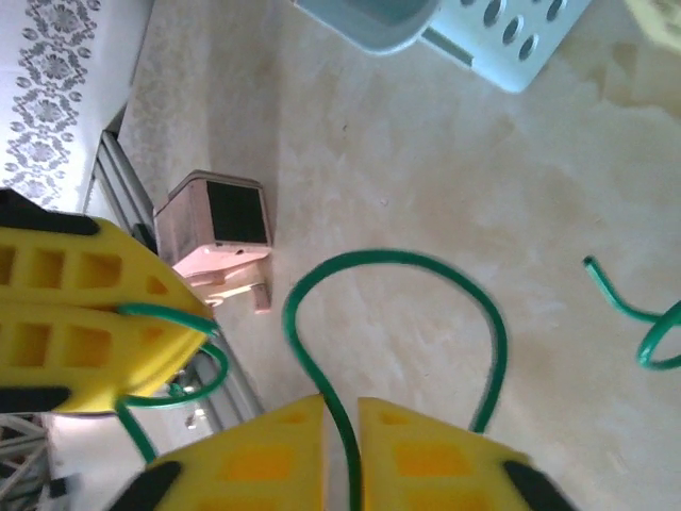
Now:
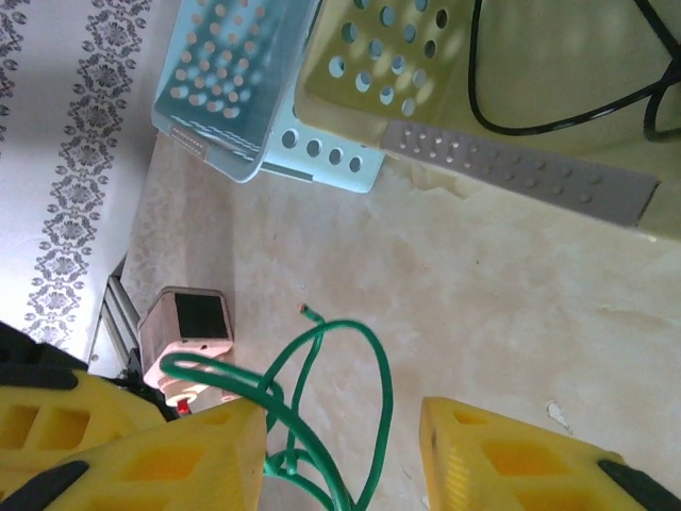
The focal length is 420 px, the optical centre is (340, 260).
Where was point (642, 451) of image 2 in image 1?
out of view
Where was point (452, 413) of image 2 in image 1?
on the gripper
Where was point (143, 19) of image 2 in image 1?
out of view
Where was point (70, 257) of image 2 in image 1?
[56, 101]
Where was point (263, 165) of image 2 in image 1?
[424, 31]
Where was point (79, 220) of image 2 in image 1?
[64, 56]
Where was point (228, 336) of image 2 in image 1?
[266, 241]
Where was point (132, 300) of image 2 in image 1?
[132, 164]
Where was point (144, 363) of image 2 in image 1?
[163, 259]
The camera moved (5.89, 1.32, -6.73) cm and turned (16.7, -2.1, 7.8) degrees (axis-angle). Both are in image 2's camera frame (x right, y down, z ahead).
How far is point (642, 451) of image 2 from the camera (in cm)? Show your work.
Match in image 1: out of view, so can't triangulate
Depth: about 14.3 cm
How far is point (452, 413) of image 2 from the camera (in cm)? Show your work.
Match in image 1: it moves with the camera, so can't triangulate
Depth: about 8.0 cm
